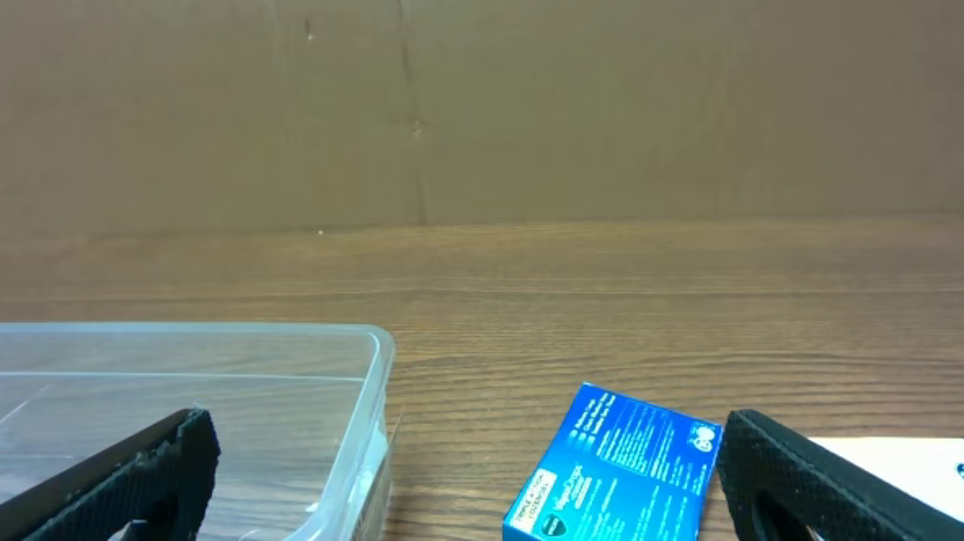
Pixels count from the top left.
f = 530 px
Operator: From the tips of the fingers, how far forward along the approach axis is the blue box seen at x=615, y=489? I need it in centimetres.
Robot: Roughly 11.5 cm.
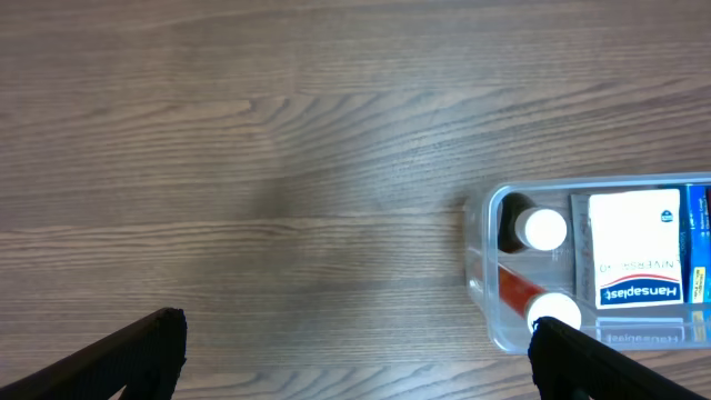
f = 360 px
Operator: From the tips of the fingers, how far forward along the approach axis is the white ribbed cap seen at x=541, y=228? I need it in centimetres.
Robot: Roughly 15.0 cm.
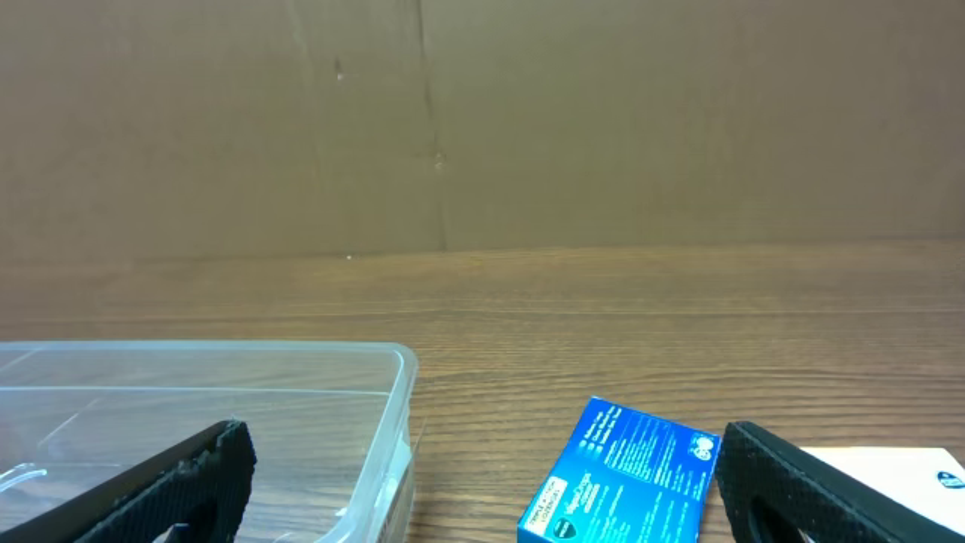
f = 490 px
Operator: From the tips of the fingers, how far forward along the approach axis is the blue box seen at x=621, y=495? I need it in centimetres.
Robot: Roughly 11.5 cm.
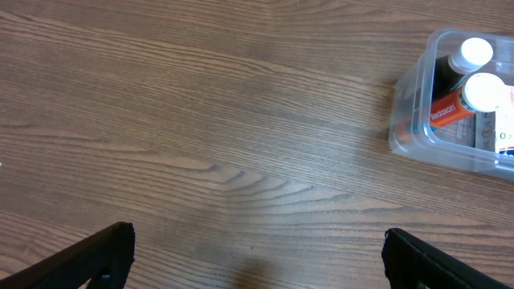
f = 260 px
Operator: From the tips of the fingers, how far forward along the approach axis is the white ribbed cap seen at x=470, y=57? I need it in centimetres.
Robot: Roughly 19.1 cm.
